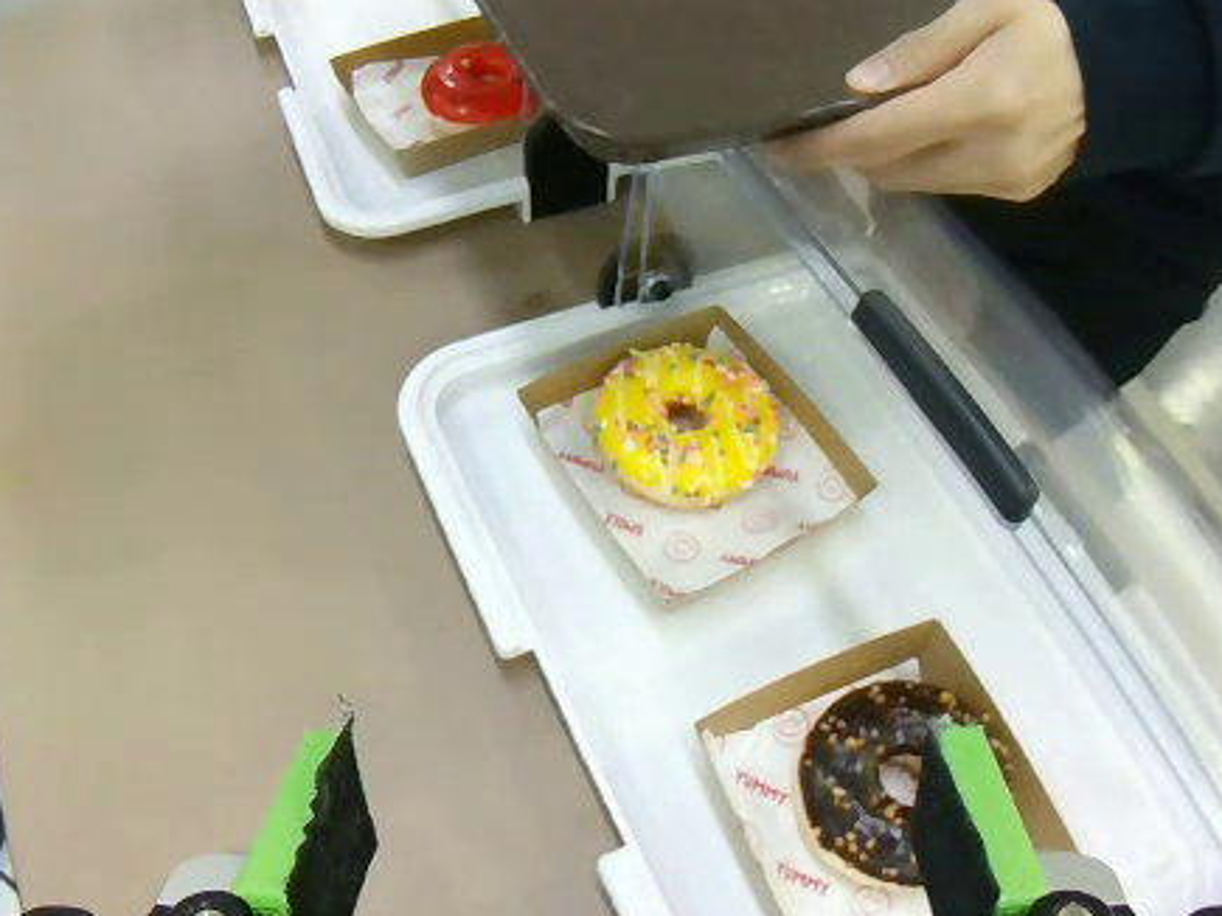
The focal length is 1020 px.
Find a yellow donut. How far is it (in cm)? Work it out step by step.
Location: (684, 417)
Edges: (596, 425), (776, 425)
Size in the image = 776 − 596 = 180 px
Physical size ≈ 9.2 cm
Depth = focal length × physical size / size in the image = 1020 × 9.2 / 180 = 52.1 cm
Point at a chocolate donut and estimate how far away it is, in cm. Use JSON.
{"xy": [877, 726], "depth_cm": 42.1}
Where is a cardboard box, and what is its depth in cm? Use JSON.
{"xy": [928, 642], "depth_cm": 44.4}
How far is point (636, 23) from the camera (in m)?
0.411
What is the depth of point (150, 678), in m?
0.447
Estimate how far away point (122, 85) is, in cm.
72.0
